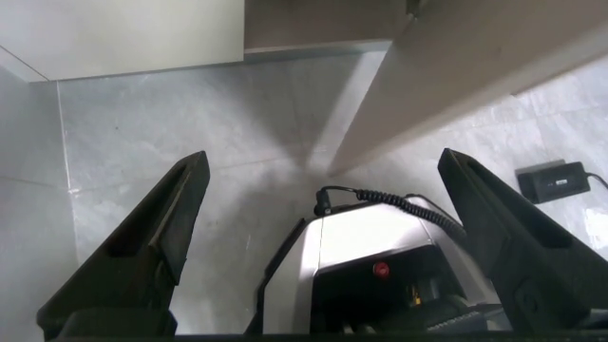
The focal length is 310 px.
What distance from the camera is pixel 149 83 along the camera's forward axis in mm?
716

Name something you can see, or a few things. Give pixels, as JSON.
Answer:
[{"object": "grey floor", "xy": [237, 133]}]
